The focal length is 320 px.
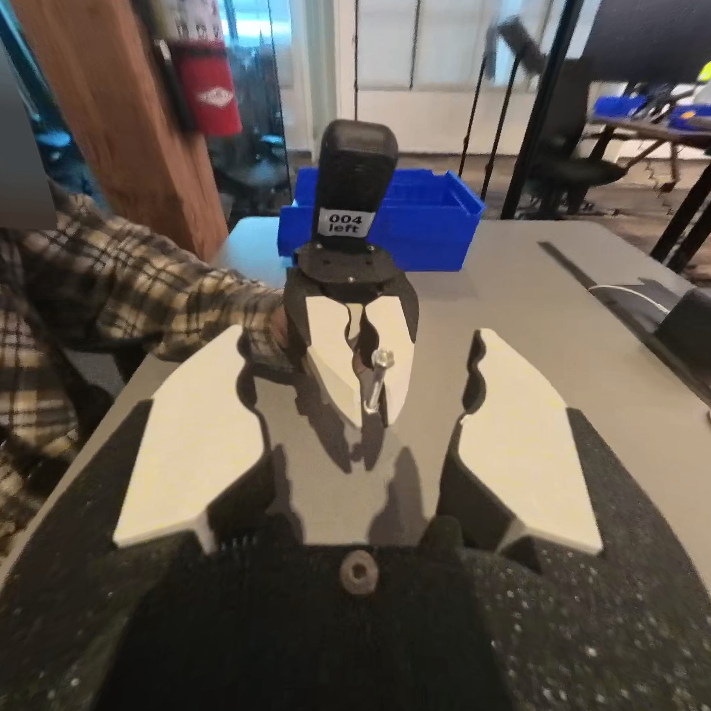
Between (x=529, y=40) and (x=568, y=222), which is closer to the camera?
(x=568, y=222)

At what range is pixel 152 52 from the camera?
0.541m

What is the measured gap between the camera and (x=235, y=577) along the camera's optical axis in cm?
4.9

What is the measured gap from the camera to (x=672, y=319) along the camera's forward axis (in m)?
0.384

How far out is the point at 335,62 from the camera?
3.540m

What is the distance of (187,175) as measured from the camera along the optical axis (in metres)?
0.670

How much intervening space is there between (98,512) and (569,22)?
1.400m

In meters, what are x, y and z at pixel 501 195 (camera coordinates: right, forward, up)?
(1.488, 3.215, 1.619)

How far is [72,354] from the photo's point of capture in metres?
0.484

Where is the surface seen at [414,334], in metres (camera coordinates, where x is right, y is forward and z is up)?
(0.038, 0.208, 0.013)

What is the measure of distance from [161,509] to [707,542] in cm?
34.1

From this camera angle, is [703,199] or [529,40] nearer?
[529,40]

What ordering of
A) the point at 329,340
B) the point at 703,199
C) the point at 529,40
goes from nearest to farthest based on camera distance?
1. the point at 329,340
2. the point at 529,40
3. the point at 703,199

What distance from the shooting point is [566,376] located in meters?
0.344

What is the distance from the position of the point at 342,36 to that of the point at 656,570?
4.969m

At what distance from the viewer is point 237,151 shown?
2.217 m

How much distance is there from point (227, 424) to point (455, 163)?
4955 mm
